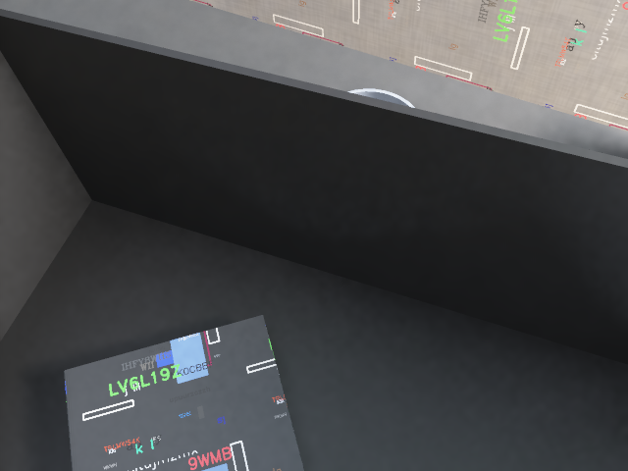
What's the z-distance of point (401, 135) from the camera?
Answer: 36.6 cm.
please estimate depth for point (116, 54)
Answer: It's roughly 39.9 cm from the lens.
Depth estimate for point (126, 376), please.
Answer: Maybe 48.6 cm.
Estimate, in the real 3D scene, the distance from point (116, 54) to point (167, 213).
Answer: Close to 18.9 cm.
